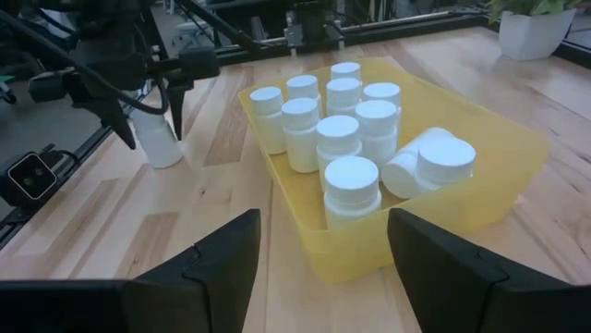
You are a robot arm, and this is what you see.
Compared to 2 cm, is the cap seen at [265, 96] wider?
yes

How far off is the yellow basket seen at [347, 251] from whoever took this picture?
Judging by eye, the yellow basket seen at [347, 251] is 19.1 cm from the camera.

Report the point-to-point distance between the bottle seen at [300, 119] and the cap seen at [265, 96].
The bottle seen at [300, 119] and the cap seen at [265, 96] are 6.4 cm apart.

